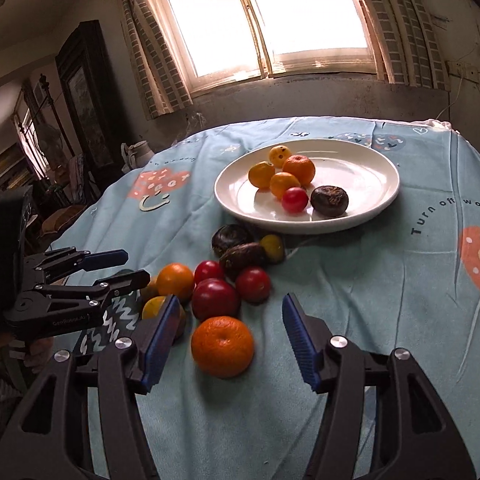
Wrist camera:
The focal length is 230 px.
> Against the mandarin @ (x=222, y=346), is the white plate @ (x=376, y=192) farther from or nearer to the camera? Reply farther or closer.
Farther.
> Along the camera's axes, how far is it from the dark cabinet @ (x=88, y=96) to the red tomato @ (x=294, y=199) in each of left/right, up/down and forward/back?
114.0 cm right, 102.8 cm down, 92.6 cm back.
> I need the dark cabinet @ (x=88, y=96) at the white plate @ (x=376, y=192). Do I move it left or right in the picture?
Right.
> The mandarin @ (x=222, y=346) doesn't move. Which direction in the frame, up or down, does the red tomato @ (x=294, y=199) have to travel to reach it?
Down.
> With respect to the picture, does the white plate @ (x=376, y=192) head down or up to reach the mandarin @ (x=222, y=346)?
Down.
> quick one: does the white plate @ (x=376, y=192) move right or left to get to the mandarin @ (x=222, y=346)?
Left.
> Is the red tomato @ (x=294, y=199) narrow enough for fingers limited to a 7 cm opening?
Yes.
